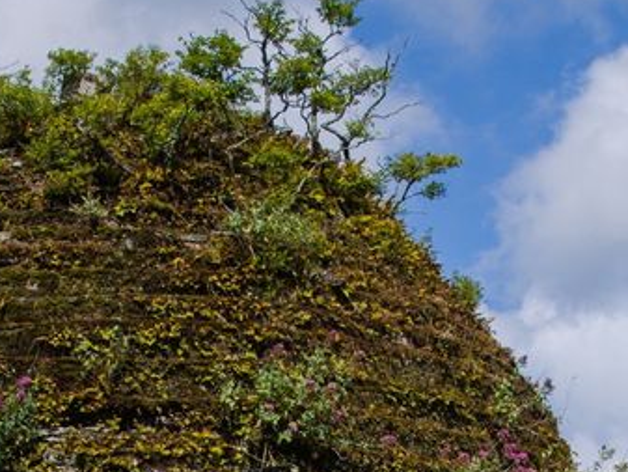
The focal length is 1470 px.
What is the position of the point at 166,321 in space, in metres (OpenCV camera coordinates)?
(-1.38, 0.80, 13.77)

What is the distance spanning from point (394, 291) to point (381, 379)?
1.57 meters

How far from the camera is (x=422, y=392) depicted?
47.9ft

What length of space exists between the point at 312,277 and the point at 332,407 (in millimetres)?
2104

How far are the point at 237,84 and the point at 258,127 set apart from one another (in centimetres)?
66

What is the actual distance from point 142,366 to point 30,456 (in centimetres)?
136

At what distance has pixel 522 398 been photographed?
1599 cm

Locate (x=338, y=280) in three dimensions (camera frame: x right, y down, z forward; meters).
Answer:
(0.25, 0.47, 15.30)

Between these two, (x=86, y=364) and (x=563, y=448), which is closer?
(x=86, y=364)

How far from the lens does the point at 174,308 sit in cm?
1391

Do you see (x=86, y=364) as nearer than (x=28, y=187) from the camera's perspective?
Yes

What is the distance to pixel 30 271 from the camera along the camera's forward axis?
14287 mm

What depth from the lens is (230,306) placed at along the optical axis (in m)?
14.2

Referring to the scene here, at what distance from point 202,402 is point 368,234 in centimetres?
419

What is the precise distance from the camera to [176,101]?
1701cm

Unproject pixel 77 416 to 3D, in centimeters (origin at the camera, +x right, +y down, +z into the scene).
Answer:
(-207, 158, 1282)

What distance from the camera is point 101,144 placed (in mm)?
16118

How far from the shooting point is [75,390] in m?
13.0

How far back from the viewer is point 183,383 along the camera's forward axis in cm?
1328

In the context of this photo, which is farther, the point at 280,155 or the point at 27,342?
the point at 280,155

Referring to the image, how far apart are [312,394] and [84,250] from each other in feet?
9.48
